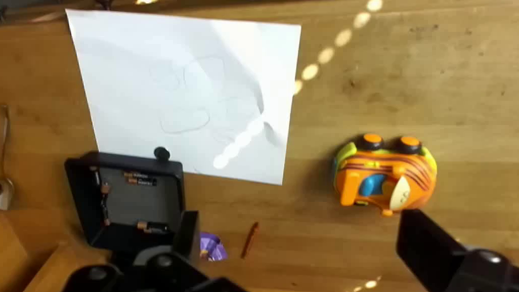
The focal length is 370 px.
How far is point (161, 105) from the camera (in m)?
0.50
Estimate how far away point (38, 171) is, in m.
0.61
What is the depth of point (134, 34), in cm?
44.7
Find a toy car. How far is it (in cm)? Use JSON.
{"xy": [385, 177], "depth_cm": 44.3}
